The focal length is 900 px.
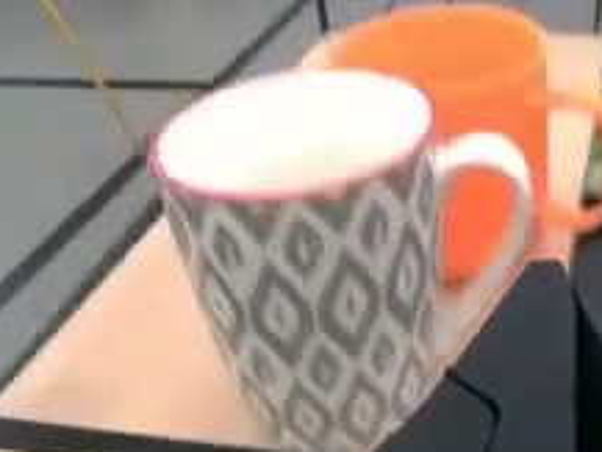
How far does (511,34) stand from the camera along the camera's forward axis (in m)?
0.35

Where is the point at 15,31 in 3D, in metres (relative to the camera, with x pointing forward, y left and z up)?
(3.889, 1.129, 0.797)

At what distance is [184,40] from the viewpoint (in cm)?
365.2

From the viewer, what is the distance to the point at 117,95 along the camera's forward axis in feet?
10.71

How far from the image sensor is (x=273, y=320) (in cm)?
26.3

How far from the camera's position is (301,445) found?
0.30 metres

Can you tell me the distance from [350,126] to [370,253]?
4.0 centimetres

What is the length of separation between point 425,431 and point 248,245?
0.19m

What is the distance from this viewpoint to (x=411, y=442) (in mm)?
64

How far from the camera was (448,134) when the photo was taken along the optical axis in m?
0.32

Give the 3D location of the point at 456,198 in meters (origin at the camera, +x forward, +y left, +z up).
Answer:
(0.330, -0.058, 0.010)

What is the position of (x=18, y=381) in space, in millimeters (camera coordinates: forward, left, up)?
(373, 103, -58)

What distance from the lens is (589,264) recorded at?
1.947 feet

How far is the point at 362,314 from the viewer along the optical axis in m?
0.26

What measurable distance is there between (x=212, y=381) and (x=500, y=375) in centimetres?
27.9

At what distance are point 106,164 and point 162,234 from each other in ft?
7.96

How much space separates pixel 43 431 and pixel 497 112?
185mm

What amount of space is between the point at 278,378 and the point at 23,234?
2362 mm
